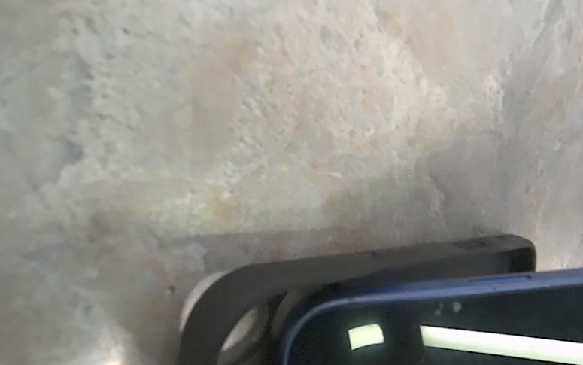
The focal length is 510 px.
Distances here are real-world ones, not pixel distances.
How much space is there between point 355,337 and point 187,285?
1.45 inches

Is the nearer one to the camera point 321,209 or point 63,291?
point 63,291

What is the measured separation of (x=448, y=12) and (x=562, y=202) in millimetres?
126

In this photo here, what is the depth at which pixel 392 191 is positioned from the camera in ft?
0.450

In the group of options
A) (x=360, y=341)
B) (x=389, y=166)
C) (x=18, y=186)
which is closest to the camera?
(x=18, y=186)

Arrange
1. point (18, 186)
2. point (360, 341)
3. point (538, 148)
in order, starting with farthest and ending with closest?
point (538, 148) > point (360, 341) > point (18, 186)

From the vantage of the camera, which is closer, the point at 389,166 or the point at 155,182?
the point at 155,182

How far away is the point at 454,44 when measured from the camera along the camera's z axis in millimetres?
143

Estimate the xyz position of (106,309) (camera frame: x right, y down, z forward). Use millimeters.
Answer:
(-31, 20, 91)

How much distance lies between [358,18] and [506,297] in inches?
2.79

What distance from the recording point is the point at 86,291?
0.290ft

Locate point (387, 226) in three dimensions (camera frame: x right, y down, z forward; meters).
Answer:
(0.027, 0.011, 0.139)

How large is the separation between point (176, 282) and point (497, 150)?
0.122m

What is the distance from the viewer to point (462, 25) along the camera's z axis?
14.4cm

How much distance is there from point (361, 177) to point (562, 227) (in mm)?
148

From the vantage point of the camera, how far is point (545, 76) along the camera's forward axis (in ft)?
0.608

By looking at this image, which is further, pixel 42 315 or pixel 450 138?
pixel 450 138

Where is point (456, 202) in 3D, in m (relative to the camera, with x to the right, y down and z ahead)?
(0.054, 0.006, 0.160)

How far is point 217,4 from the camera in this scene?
0.093 meters

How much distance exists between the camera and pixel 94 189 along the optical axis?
0.281 ft

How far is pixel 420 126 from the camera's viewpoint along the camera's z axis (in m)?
0.140

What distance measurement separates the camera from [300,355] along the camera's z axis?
4.17 inches

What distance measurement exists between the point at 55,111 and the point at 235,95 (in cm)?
3.2
